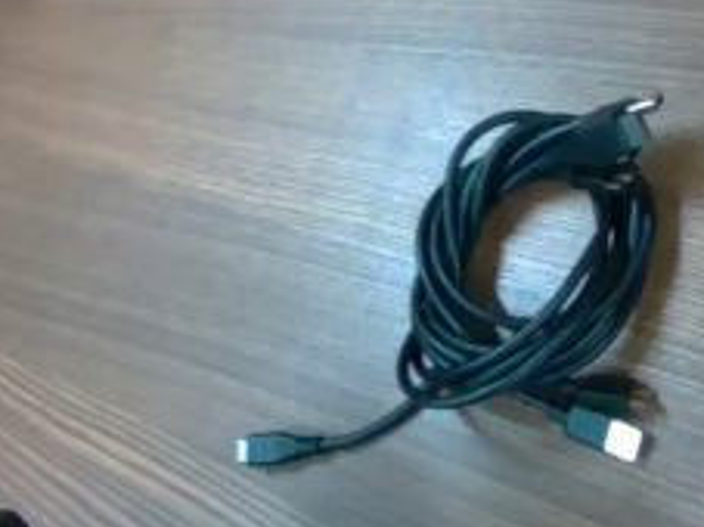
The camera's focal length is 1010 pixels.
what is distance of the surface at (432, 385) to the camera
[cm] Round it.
42

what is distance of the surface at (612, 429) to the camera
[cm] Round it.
38

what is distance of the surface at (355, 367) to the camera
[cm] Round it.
48

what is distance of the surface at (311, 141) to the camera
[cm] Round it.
54

